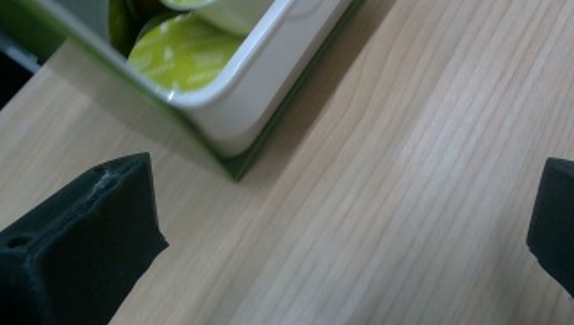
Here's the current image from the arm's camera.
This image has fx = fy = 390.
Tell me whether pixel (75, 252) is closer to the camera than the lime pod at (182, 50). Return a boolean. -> True
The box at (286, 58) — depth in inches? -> 5.1
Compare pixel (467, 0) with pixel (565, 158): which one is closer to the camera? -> pixel (565, 158)
